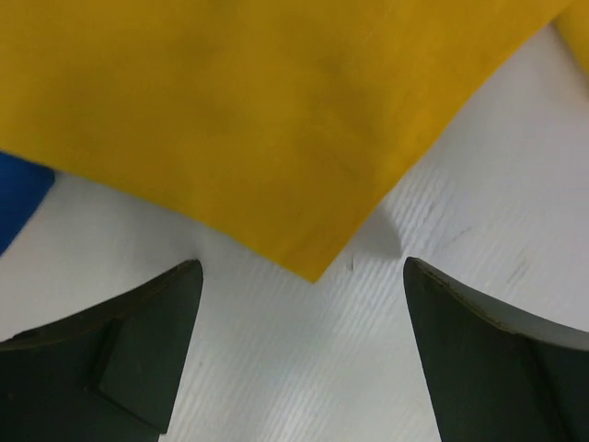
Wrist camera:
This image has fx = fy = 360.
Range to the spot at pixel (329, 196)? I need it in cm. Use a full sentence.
From the lens, the spot at pixel (329, 196) is about 14.2 cm away.
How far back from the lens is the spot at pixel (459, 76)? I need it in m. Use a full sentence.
From the viewpoint of this photo, the spot at pixel (459, 76) is 0.126 m away.
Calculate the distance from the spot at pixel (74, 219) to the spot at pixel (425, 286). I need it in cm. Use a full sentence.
The spot at pixel (425, 286) lies at a distance from the spot at pixel (74, 219) of about 13.5 cm.
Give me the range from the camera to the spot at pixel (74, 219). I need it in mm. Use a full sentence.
In this image, the depth of the spot at pixel (74, 219) is roughly 141 mm.
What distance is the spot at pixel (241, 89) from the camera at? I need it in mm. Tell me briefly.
The depth of the spot at pixel (241, 89) is 125 mm.
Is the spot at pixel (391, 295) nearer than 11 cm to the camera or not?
no
